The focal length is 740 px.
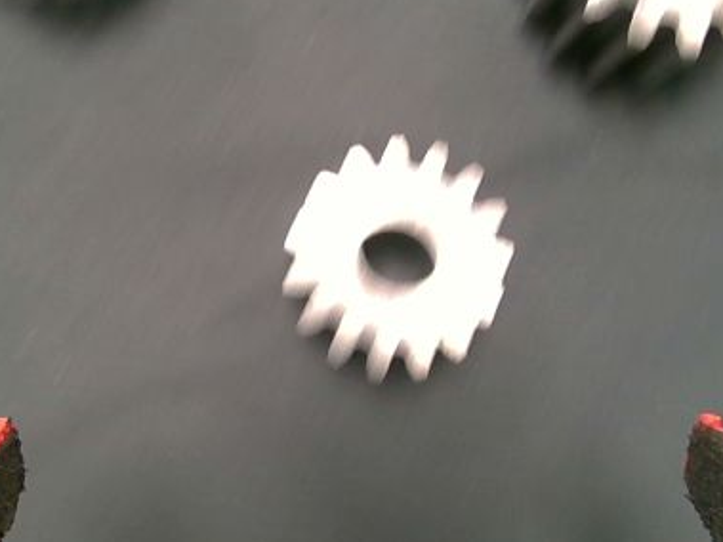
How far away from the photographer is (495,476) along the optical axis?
161mm

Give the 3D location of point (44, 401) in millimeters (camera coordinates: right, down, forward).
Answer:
(-70, 29, 156)

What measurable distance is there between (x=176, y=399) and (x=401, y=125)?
7.8 centimetres

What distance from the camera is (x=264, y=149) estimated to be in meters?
0.161

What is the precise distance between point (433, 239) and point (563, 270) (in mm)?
39

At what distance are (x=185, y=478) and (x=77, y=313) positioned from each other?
0.142 ft

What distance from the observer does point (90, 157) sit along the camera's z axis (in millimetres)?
159

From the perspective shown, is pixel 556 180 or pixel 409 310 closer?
pixel 409 310

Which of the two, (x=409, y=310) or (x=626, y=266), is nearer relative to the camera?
(x=409, y=310)

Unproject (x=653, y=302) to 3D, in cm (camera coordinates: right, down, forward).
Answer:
(6.3, 0.7, 16.6)

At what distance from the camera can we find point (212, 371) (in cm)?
15.9

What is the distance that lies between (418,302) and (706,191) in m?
0.075

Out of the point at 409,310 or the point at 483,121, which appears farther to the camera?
the point at 483,121

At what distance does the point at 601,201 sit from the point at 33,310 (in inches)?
5.04

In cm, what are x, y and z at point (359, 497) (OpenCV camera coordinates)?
(-0.1, 4.9, 15.9)

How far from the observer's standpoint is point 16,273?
15.7 cm

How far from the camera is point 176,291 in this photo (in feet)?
0.522

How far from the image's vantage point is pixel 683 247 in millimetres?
167

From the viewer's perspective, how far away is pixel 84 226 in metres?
0.158

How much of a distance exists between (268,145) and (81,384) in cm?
6.7

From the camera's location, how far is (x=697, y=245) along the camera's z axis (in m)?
0.167
